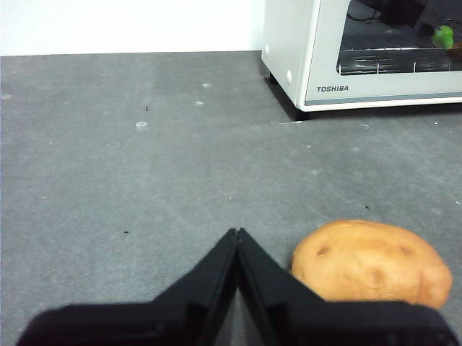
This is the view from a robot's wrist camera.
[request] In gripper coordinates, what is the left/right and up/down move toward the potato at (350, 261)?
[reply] 67 mm to the right, 47 mm down
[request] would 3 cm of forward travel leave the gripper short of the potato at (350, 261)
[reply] yes
